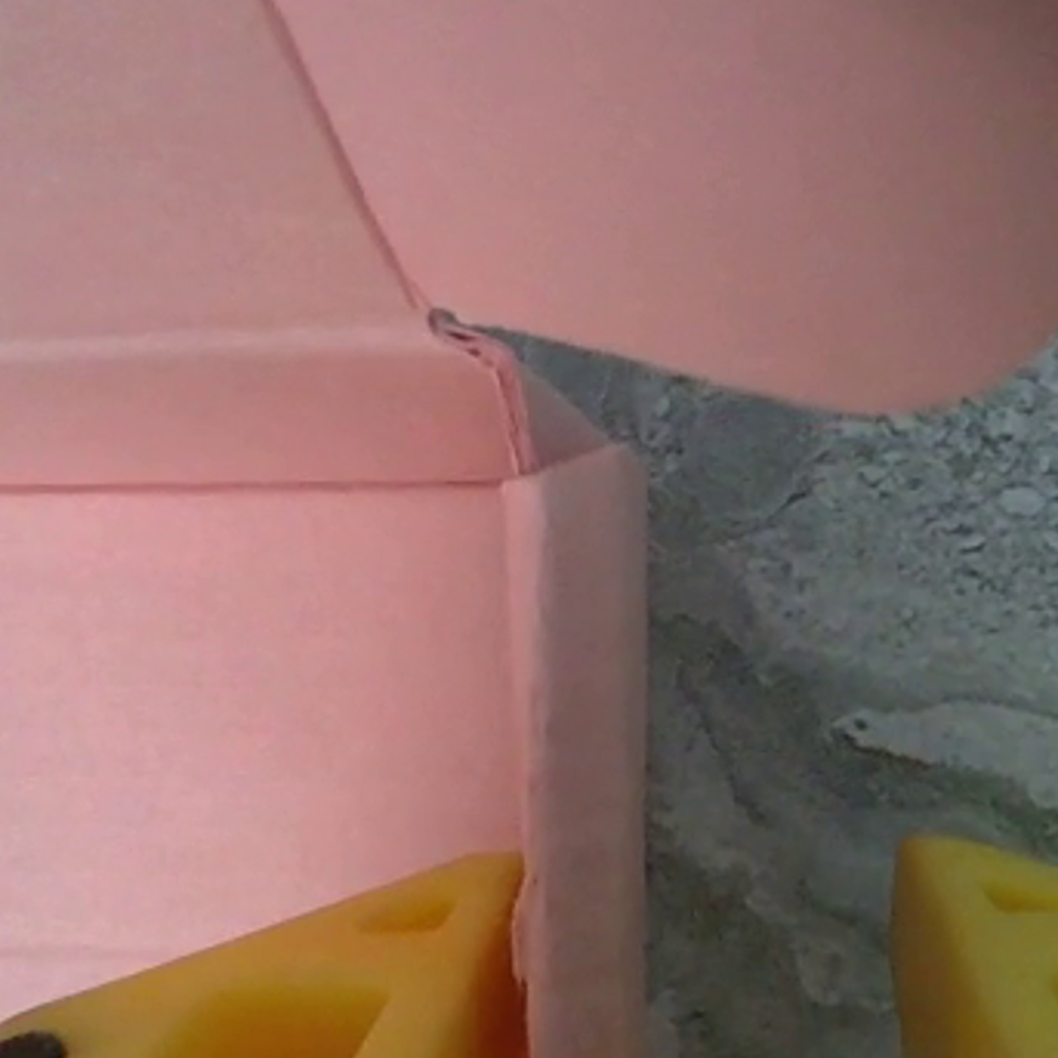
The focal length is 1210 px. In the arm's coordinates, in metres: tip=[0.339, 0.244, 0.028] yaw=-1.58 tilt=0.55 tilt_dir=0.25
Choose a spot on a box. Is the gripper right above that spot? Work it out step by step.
Box: at (180, 593)
Spot straight below the gripper: (738, 872)
Gap right in the picture ≈ -0.048 m
Gap up in the picture ≈ 0.025 m
Picture right, in the arm's axes = (cos(yaw), sin(yaw)) = (cos(-1.58), sin(-1.58)) = (-0.009, -1.000)
Picture up, in the arm's axes = (-sin(yaw), cos(yaw)) = (1.000, -0.009)
Move = gap right * picture right + gap up * picture up = -0.048 * (-0.009, -1.000) + 0.025 * (1.000, -0.009) = (0.025, 0.048) m
Target = tip + move = (0.339, 0.244) + (0.025, 0.048) = (0.364, 0.292) m
Length of the move = sqrt(0.025^2 + 0.048^2) = 0.054 m
Lined up (within 0.02 m)? 0.054 >= 0.02, so no
